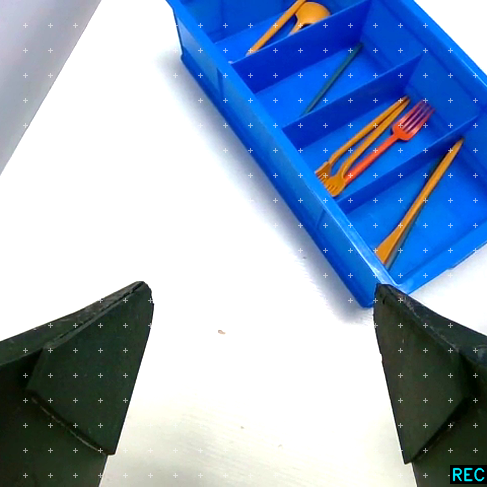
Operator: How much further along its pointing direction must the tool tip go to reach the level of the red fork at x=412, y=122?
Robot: Around 28.7 cm to go.
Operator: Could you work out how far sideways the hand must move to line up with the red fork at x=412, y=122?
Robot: Best guess: 14.8 cm to the right.
